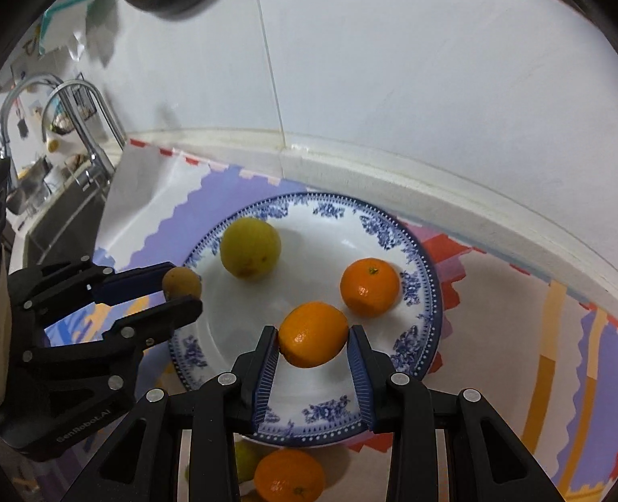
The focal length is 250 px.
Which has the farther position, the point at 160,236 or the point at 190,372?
the point at 160,236

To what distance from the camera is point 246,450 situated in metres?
0.110

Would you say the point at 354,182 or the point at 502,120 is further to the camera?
the point at 354,182

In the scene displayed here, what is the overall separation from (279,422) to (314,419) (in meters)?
0.022

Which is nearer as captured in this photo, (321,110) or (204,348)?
(204,348)

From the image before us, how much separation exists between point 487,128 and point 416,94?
58 mm

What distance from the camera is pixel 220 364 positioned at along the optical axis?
0.515 ft

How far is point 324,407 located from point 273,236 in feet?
0.411

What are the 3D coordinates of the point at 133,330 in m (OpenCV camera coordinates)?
(-0.085, 0.036, 0.092)

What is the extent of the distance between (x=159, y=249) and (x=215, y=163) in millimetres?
142

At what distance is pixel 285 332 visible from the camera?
109 mm

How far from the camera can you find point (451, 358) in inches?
5.70

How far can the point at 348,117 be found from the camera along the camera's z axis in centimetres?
19.2

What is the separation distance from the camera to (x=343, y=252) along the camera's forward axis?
0.682 feet

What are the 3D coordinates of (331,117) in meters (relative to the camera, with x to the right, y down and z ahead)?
(0.020, -0.121, 0.201)

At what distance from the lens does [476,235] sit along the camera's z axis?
0.608 ft

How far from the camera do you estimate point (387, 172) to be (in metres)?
0.208
